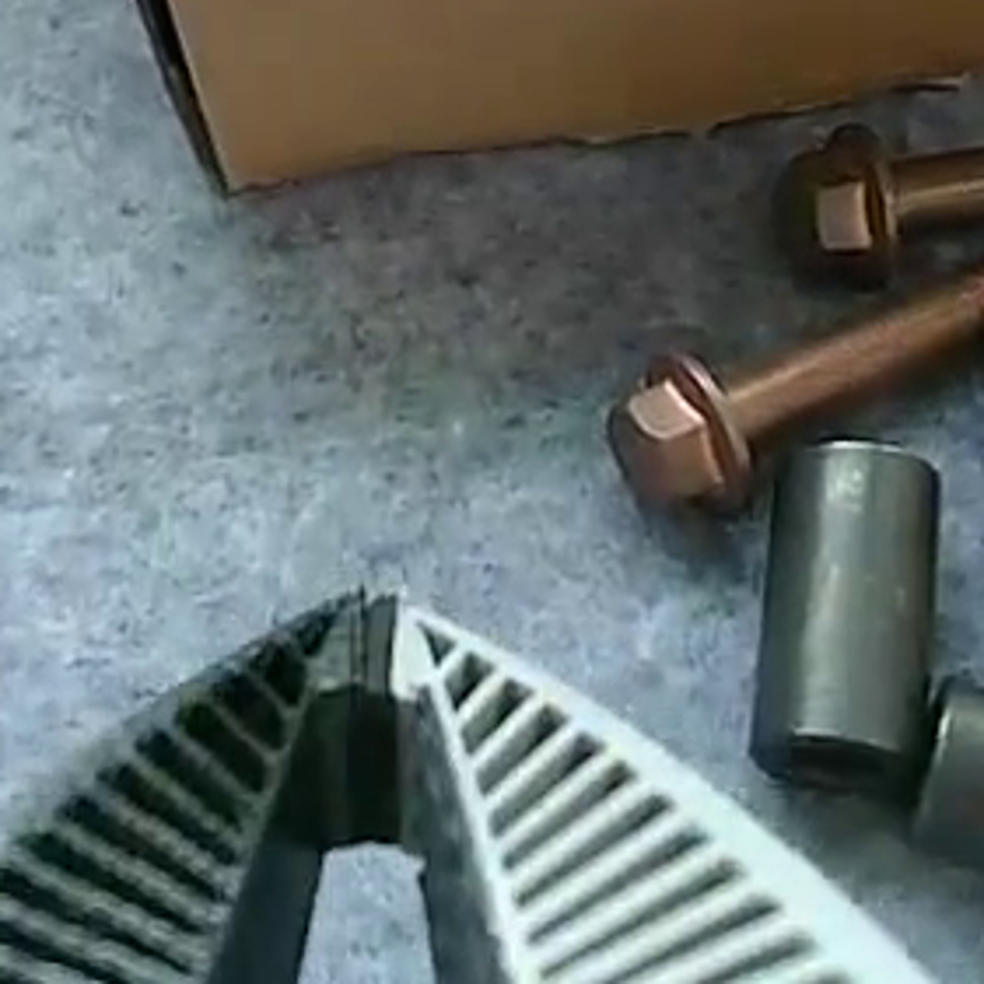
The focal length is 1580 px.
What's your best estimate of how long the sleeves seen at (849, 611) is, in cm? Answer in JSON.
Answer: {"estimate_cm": 3.5}
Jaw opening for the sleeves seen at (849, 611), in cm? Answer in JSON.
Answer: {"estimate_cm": 1.6}
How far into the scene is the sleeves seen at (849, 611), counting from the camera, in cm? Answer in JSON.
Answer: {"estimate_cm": 15.5}
